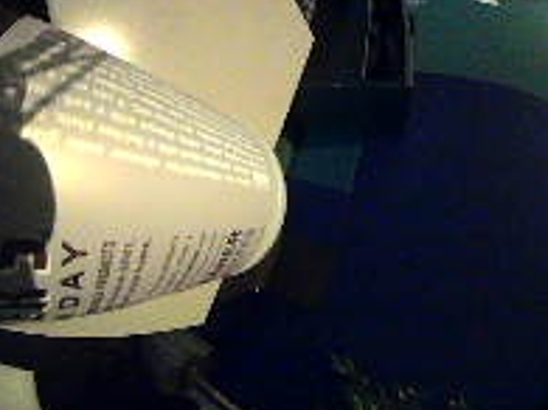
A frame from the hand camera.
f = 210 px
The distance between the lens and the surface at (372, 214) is 1248 millimeters.
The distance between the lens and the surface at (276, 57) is 413 millimeters.
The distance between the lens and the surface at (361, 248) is 1250 millimeters.
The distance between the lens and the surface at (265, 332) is 1433 millimeters.
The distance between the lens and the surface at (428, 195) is 1112 millimeters.
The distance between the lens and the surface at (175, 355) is 1135 millimeters.
